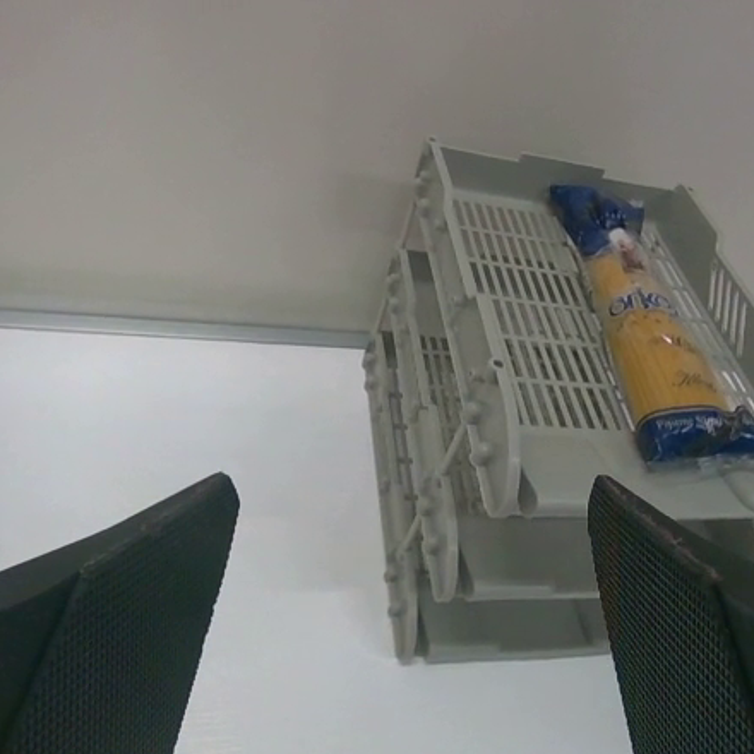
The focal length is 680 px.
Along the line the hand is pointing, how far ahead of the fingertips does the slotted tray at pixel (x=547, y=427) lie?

0.166 m

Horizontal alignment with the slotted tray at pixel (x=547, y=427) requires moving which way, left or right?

Right

